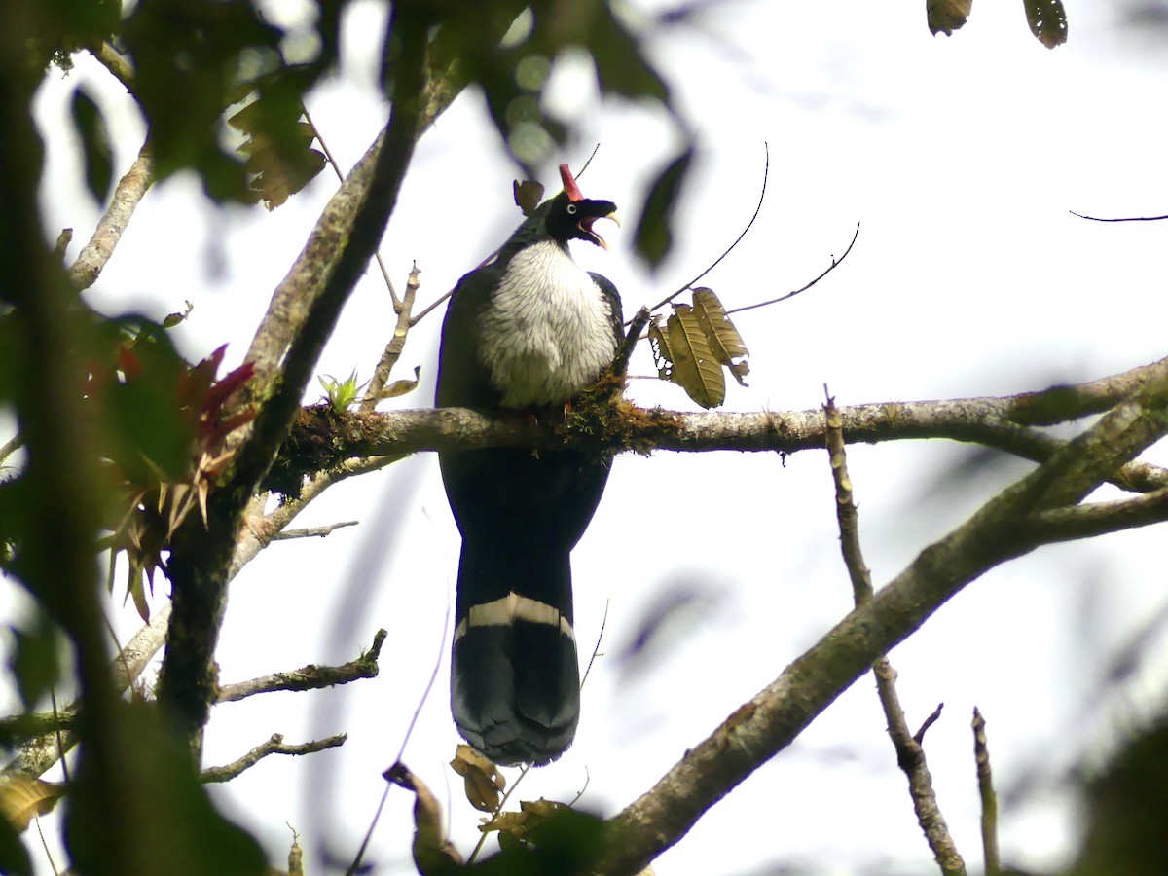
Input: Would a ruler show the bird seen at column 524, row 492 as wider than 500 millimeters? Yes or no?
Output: No.
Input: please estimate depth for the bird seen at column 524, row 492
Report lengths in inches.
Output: 90.6 inches.
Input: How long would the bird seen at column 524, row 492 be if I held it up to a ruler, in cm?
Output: 78.0 centimeters.
